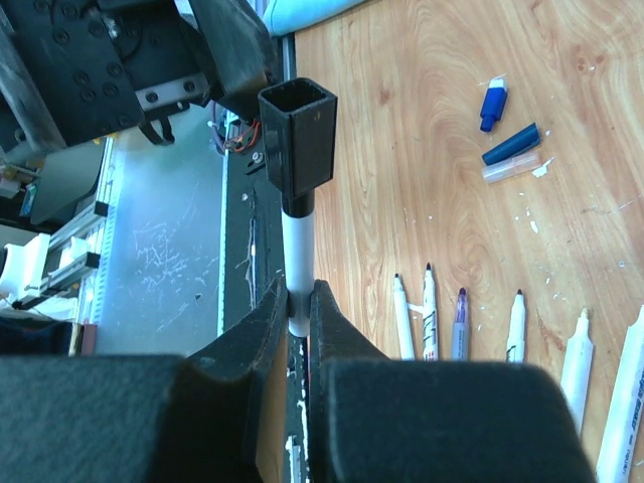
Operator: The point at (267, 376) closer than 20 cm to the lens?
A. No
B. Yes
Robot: B
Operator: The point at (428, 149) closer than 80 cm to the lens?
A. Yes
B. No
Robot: A
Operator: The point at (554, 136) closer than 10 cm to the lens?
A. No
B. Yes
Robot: A
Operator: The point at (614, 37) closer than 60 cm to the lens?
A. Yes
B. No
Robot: A
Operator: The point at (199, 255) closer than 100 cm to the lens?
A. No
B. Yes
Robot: B
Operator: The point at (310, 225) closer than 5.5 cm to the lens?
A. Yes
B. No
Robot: B
